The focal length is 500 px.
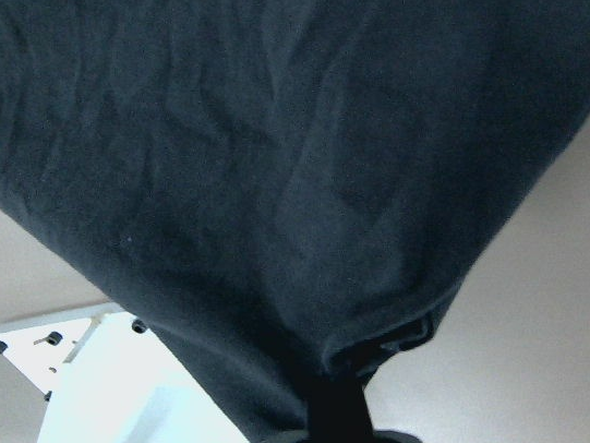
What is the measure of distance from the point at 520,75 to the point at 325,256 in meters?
0.090

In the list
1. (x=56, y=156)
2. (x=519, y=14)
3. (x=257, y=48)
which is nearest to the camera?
(x=519, y=14)

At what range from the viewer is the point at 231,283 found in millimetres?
190

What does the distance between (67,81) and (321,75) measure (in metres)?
0.110

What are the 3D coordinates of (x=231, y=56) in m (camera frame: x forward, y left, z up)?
(0.192, 0.024, 0.063)

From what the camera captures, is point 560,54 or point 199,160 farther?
point 199,160

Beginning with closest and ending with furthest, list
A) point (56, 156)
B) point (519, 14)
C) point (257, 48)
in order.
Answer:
1. point (519, 14)
2. point (257, 48)
3. point (56, 156)

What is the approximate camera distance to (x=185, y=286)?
0.189 metres

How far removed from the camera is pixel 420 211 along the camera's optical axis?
17.6 cm

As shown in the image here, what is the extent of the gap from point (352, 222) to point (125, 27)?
0.119 meters

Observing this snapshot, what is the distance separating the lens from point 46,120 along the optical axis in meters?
0.215

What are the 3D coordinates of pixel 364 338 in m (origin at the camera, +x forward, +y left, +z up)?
(0.162, -0.022, -0.038)

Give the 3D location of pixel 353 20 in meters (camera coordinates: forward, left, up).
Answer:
(0.174, -0.020, 0.070)

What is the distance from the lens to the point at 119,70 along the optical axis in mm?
204

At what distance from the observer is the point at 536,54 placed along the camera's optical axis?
167 mm

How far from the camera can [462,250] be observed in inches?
7.03

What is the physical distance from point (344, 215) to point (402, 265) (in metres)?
0.027

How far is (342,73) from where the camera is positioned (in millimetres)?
177

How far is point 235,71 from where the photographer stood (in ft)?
0.632

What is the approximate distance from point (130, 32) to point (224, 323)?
120 mm

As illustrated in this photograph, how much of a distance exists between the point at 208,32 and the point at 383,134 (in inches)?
3.07

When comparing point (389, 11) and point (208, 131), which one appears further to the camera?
point (208, 131)

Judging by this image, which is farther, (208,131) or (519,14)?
(208,131)
